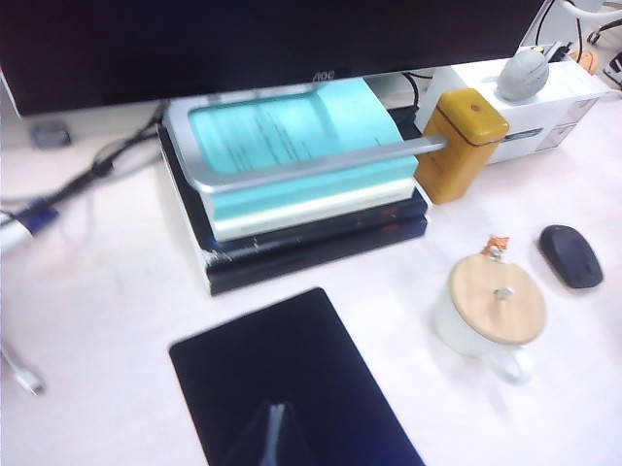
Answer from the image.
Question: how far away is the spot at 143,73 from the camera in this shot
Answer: Somewhere near 35.9 centimetres.

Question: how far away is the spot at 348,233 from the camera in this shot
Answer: Somewhere near 53.3 centimetres.

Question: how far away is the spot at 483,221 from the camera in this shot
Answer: Somewhere near 63.0 centimetres.

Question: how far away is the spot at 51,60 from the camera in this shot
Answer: Somewhere near 32.2 centimetres.

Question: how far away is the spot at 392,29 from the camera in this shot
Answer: Somewhere near 43.0 centimetres.

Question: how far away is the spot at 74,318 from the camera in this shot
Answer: Somewhere near 45.0 centimetres.

